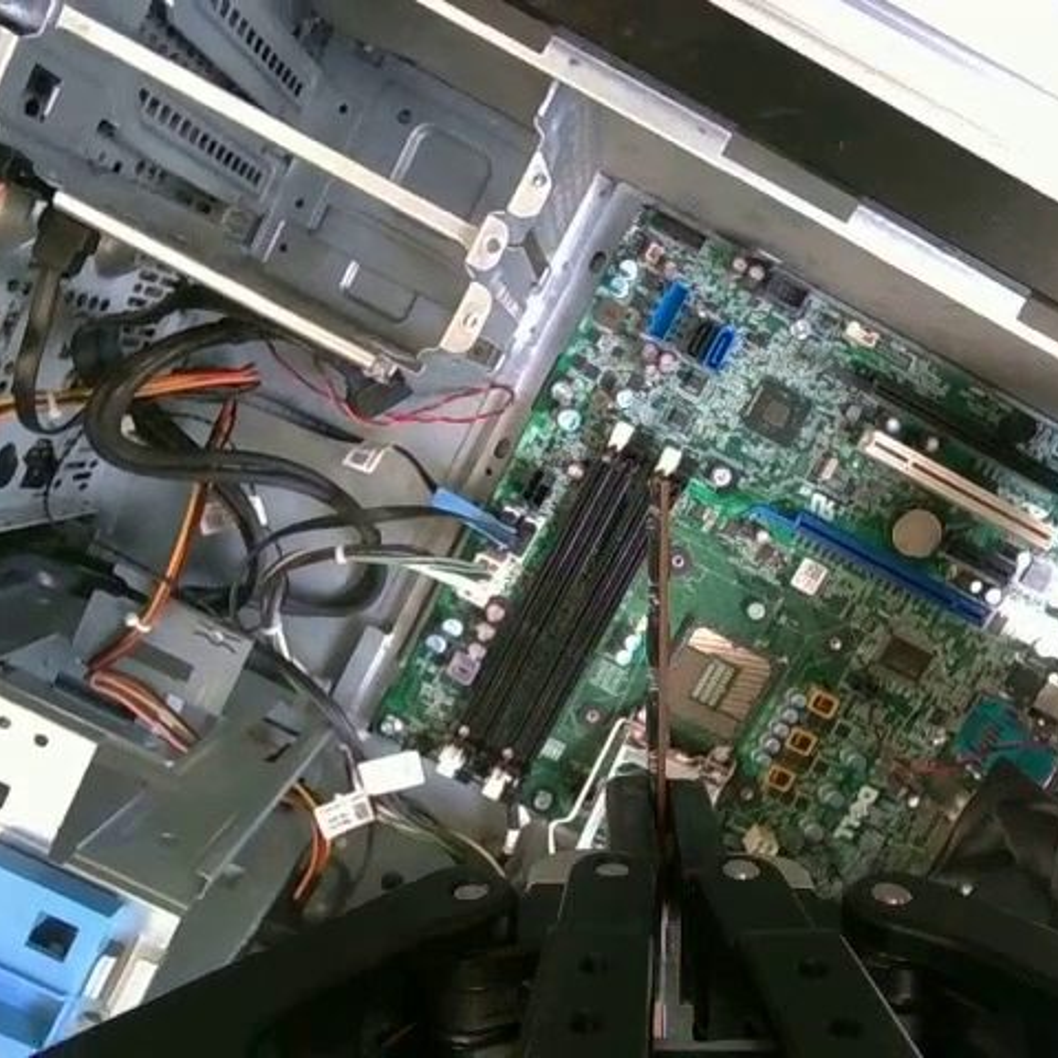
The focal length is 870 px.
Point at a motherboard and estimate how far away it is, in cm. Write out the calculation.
Location: (893, 541)
Opposite edges: (507, 466), (1037, 727)
Size in the image = √((1037 - 507)² + (727 - 466)²) = 591 px
True size ≈ 24.4 cm
Distance from the camera = focal length × true size / size in the image = 870 × 24.4 / 591 = 35.9 cm
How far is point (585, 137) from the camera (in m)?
0.26
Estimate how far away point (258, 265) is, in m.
0.35
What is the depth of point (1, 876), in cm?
21.2
